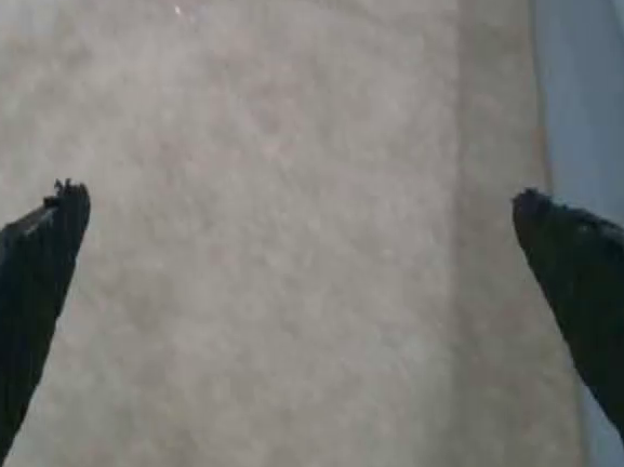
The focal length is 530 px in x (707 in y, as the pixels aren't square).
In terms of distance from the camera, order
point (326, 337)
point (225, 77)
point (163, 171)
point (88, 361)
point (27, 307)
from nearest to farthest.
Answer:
point (27, 307) → point (88, 361) → point (326, 337) → point (163, 171) → point (225, 77)

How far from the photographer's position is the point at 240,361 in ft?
1.530

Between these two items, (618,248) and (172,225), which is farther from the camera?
(172,225)

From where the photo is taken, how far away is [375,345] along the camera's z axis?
1.653 ft

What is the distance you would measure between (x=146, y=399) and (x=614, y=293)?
0.391 m

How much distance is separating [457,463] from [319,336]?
14.1 centimetres

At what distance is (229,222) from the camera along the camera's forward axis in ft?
1.830

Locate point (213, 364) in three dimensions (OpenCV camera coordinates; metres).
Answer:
(-0.087, 0.086, 0.458)

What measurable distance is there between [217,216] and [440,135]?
32.4cm

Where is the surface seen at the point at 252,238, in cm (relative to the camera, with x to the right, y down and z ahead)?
(-6.4, 0.4, 55.0)

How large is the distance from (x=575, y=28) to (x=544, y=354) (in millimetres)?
323

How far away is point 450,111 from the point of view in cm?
75.4

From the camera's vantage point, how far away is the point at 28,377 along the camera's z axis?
0.094m

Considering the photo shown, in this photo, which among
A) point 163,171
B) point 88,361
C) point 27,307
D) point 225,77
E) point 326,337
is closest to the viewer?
point 27,307

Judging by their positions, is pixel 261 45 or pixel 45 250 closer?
pixel 45 250

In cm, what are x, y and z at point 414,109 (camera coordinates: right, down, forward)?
(13.9, -12.9, 73.9)

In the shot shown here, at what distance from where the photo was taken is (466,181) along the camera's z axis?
669mm

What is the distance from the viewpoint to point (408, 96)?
0.758 m

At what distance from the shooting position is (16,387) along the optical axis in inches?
3.53

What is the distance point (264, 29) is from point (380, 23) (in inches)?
7.77

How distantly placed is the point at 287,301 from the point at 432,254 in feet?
0.567

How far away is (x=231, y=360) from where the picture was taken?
1.524ft

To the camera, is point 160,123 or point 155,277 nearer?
point 155,277
